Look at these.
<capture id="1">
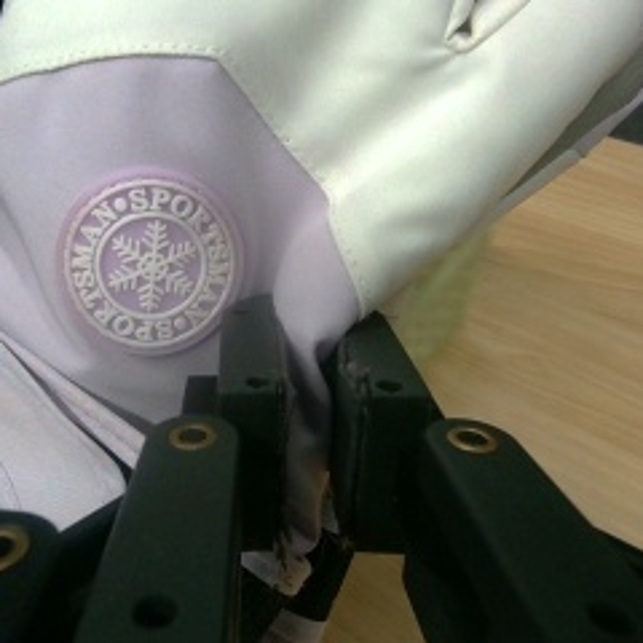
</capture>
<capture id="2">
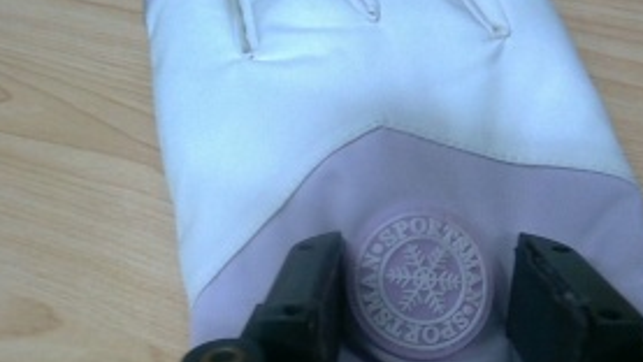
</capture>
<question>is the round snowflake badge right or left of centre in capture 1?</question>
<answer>left</answer>
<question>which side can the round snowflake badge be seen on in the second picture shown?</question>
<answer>right</answer>
